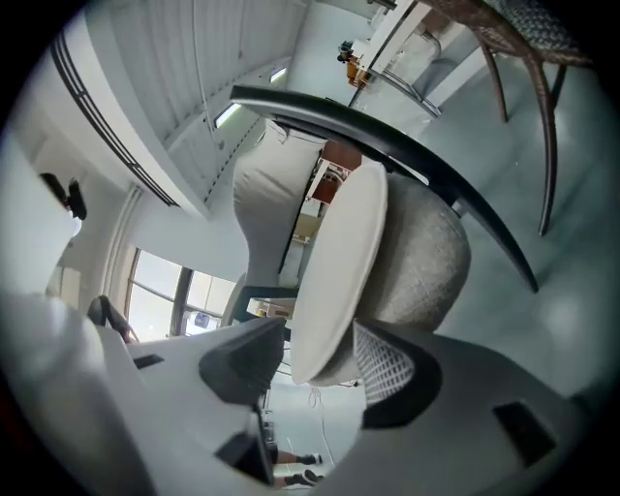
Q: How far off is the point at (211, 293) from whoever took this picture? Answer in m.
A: The depth is 2.905m.
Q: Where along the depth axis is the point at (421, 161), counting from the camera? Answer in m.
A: 0.102m from the camera.
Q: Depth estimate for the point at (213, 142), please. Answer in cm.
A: I'd estimate 238.7cm.
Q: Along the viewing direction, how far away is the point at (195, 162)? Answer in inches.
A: It's about 82.8in away.
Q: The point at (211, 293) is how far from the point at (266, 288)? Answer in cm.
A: Looks like 343.0cm.
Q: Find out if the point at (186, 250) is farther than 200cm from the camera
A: yes
